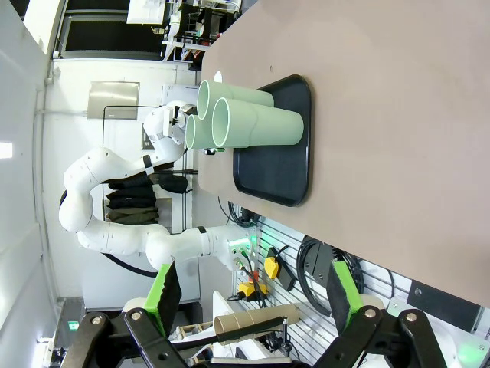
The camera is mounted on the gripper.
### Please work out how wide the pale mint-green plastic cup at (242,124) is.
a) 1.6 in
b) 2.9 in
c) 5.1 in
b) 2.9 in

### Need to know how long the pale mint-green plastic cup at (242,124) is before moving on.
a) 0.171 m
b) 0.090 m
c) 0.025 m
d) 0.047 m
a) 0.171 m

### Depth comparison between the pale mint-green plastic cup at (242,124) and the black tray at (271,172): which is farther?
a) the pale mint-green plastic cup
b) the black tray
b) the black tray

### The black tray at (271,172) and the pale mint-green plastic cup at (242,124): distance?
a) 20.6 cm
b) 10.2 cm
a) 20.6 cm

